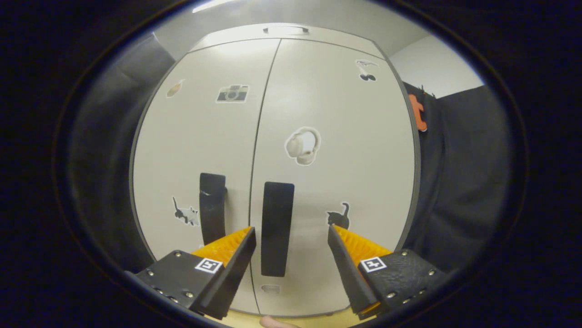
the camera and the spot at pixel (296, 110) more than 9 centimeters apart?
Yes.

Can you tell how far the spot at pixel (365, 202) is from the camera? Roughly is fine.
18 centimeters.

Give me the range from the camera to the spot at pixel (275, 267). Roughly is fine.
14 centimeters.

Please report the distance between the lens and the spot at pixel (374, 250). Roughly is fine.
8 centimeters.

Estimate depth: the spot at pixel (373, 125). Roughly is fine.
18 centimeters.

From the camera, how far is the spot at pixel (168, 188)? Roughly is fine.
16 centimeters.

